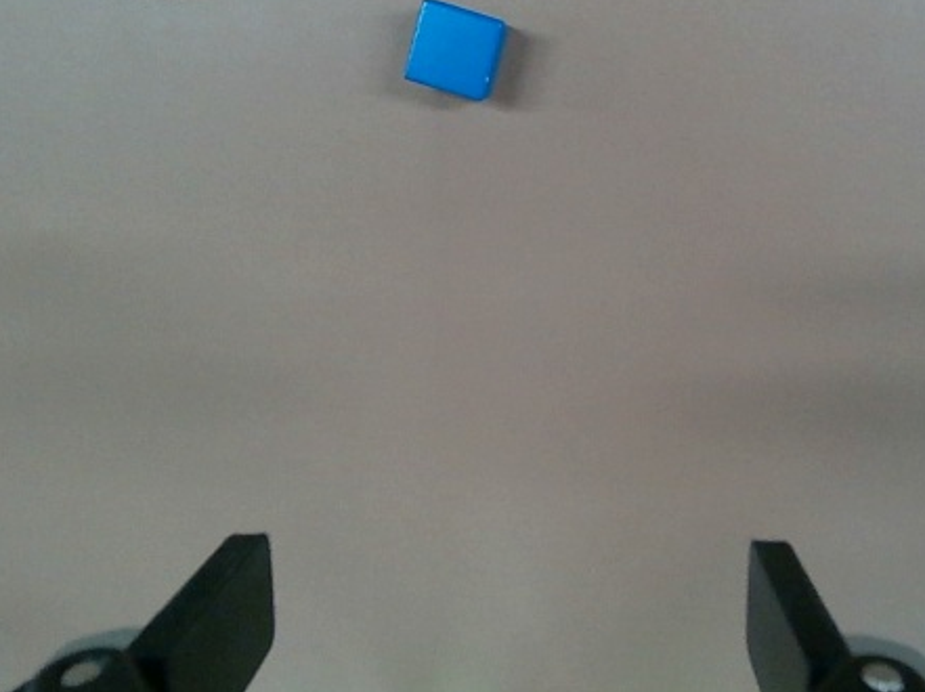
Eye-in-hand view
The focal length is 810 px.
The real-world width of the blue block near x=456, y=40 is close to 5.2 cm.
